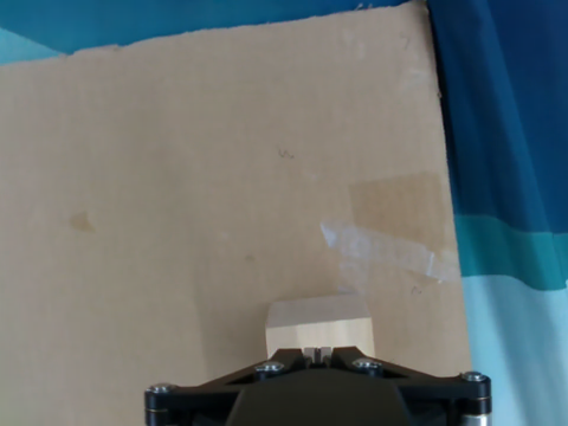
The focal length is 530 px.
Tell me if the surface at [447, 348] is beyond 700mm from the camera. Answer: no
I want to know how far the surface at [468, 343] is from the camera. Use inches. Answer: 13.9in
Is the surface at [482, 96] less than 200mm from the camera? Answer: no
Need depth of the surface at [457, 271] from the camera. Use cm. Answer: 34.9cm
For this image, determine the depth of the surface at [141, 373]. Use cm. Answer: 36.4cm
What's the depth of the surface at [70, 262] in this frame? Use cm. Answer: 35.9cm
